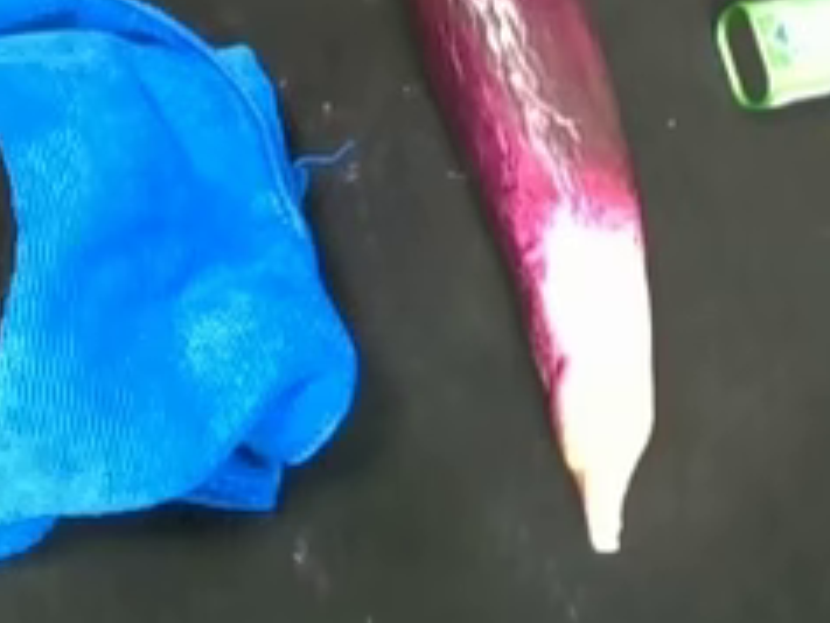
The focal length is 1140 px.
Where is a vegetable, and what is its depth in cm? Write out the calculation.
Position in the image: (513, 57)
Opposite edges: (499, 234), (631, 187)
Apparent size = sqrt((631 - 499)**2 + (234 - 187)**2) = 140 px
Actual size ~ 3.5 cm
Depth = focal length * actual size / apparent size = 1140 * 3.5 / 140 = 28.5 cm
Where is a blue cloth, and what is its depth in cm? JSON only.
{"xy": [169, 390], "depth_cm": 23.5}
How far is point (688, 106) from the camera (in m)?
0.329
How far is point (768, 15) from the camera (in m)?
0.326
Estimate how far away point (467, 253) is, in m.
0.304
